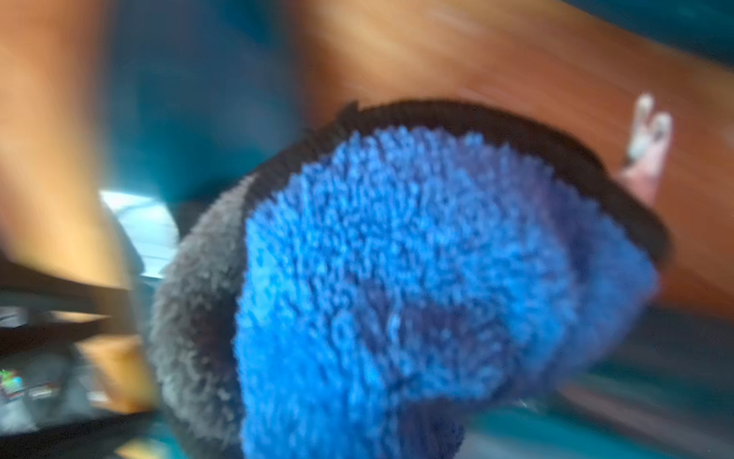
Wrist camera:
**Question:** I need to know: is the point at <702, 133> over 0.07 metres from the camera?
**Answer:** yep

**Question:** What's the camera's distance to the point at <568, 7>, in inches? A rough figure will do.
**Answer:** 5 inches

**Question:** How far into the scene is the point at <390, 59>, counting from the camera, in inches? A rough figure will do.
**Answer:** 6 inches

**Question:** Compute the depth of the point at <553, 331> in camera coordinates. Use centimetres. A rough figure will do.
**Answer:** 7 centimetres

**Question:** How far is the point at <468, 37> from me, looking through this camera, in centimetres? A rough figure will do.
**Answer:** 13 centimetres

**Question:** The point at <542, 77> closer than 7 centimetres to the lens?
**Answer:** nope

